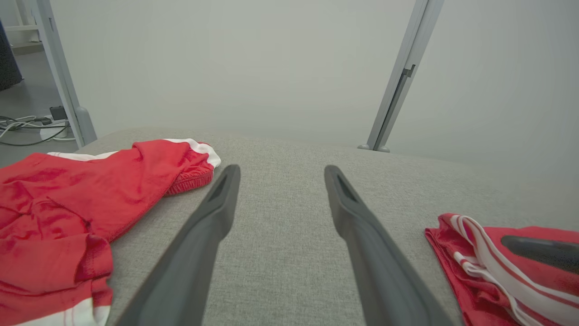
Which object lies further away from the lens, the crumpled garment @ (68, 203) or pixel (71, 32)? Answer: pixel (71, 32)
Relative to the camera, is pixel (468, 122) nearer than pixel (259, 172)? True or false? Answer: False
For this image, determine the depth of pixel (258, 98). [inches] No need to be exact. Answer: 27
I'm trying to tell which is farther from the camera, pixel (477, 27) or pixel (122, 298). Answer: pixel (477, 27)
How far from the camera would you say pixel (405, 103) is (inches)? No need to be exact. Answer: 27
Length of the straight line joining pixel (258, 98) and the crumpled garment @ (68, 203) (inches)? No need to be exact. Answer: 22
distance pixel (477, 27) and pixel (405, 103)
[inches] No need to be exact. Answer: 10
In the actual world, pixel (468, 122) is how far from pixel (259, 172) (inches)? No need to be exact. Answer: 28
